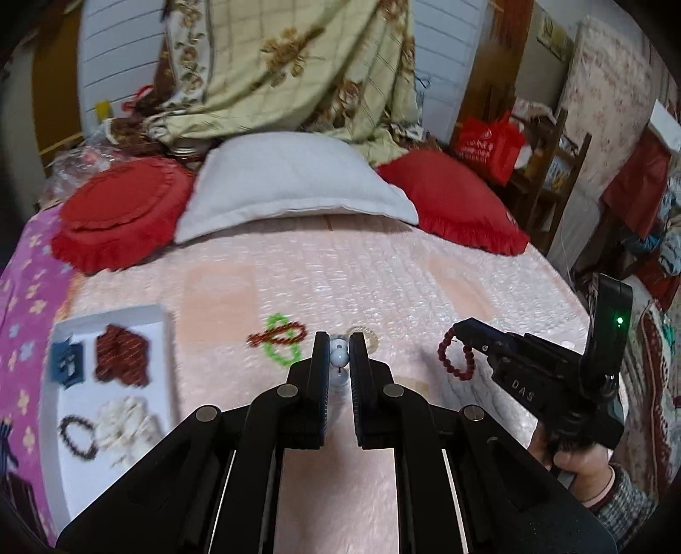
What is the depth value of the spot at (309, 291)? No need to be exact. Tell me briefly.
About 15 inches from the camera.
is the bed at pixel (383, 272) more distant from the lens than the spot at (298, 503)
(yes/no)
yes
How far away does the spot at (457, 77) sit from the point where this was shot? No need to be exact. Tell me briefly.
35 inches, roughly.
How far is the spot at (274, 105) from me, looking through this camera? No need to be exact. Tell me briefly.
26 inches from the camera.
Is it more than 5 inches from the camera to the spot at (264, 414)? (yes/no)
no
